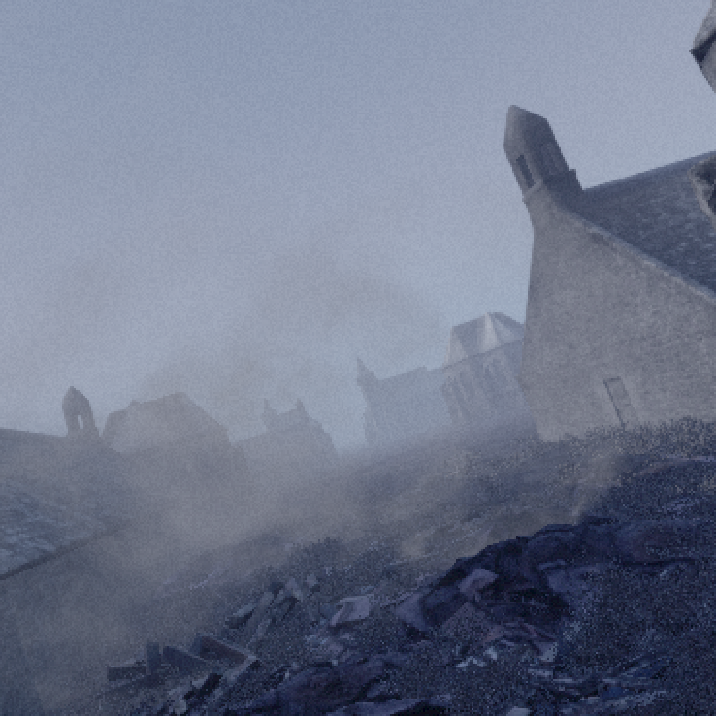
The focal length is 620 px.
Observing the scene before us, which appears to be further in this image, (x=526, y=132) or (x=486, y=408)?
(x=486, y=408)

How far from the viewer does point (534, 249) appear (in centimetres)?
2532

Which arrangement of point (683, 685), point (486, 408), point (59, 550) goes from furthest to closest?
1. point (486, 408)
2. point (59, 550)
3. point (683, 685)

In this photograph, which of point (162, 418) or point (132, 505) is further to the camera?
point (162, 418)

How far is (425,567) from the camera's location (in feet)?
39.4

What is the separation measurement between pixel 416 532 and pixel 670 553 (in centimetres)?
868

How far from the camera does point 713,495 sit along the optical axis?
11.1 m

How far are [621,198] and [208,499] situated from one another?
3826 centimetres

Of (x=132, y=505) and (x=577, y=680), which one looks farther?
(x=132, y=505)

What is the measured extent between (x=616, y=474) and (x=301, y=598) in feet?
24.0

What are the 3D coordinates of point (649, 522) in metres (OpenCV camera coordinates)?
(4.27, 2.41, 9.58)

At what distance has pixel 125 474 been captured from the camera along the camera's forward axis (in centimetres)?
3468

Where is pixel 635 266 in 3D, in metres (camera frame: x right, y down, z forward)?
(8.52, -2.87, 19.70)

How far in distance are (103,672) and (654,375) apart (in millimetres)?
17812

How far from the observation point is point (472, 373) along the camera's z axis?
77.1 meters

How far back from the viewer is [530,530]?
453 inches

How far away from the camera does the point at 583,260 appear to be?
73.7ft

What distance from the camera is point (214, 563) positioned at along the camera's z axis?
76.8ft

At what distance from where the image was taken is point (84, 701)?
1006 centimetres

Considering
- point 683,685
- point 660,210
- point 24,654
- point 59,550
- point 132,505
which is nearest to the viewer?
point 683,685

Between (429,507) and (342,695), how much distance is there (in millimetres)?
12826

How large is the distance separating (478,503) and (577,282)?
1022cm

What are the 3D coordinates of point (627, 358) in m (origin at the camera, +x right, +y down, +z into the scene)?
(9.16, -0.06, 21.91)
